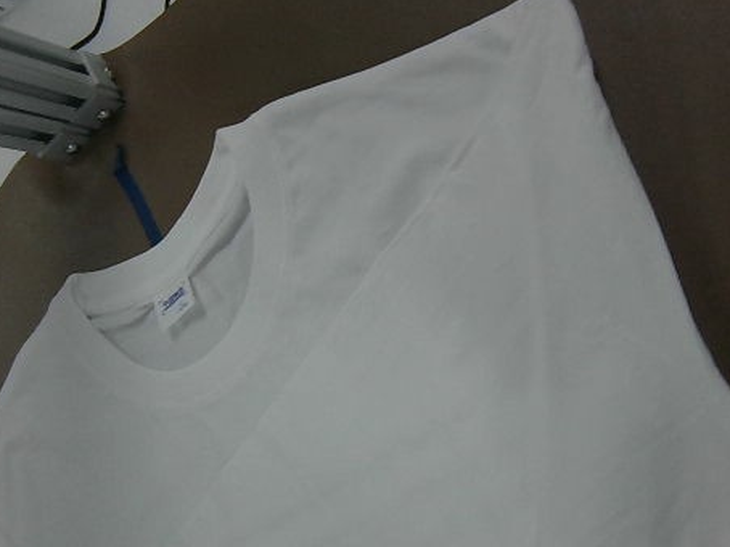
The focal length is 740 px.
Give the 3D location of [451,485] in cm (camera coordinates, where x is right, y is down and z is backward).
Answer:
(4.1, 10.1, -35.2)

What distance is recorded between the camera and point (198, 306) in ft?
1.429

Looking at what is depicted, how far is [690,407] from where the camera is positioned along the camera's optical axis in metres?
0.297

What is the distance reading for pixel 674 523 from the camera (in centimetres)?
29.9

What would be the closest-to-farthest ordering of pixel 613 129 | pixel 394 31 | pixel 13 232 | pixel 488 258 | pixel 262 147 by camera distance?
pixel 613 129 → pixel 488 258 → pixel 394 31 → pixel 262 147 → pixel 13 232

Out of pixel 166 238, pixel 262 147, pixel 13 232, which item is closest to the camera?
pixel 262 147

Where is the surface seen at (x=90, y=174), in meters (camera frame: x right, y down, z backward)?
(-0.173, -0.063, -0.480)

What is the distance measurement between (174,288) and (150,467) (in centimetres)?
10.8

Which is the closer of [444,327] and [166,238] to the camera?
[444,327]

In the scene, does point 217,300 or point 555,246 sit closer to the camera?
point 555,246

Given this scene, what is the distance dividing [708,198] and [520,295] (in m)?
0.090

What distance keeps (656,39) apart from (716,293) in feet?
0.363

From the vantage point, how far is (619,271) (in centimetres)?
31.4

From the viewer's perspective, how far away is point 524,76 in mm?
339

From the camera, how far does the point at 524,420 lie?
334 millimetres

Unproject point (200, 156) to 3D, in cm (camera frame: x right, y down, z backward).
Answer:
(-9.5, -6.7, -43.6)

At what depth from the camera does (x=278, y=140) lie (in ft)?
1.333

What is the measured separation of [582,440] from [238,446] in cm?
19.3

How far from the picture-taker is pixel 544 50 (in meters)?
0.334

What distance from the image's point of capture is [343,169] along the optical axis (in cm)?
38.7

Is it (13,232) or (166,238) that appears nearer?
(166,238)

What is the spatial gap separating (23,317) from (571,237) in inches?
14.69

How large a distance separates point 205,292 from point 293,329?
6.6 cm
